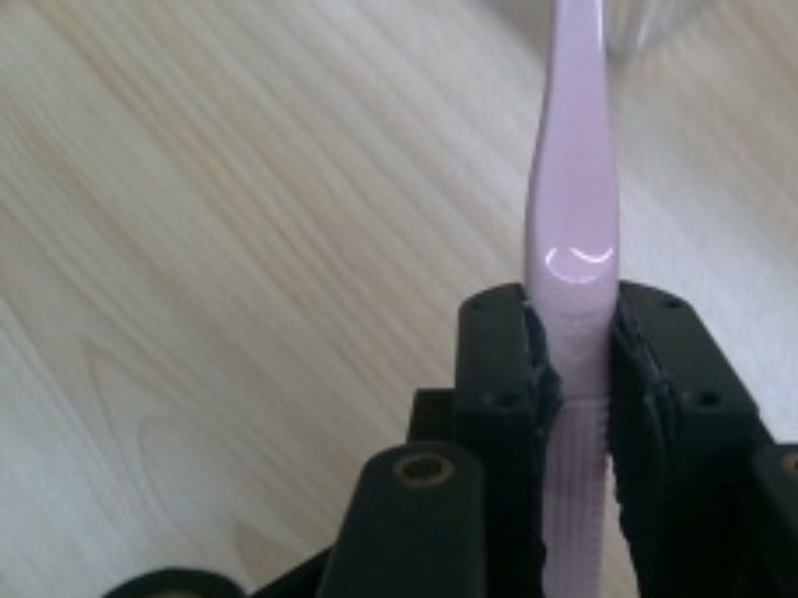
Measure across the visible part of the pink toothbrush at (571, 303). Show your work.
Physical span ≈ 1.1 cm
Endpoints: (528, 303), (615, 305)
Span in pixels = sqrt((615 - 528)^2 + (305 - 303)^2) = 87 px
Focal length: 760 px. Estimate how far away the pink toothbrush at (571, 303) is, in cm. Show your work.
Distance from the camera = focal length * physical span / span in pixels = 760 * 1.1 / 87 = 9.6 cm
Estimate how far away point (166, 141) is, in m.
0.24
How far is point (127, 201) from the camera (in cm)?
23.6
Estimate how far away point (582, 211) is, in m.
0.09
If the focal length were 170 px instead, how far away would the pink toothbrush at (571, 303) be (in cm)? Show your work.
Distance from the camera = focal length * physical span / span in pixels = 170 * 1.1 / 87 = 2.1 cm
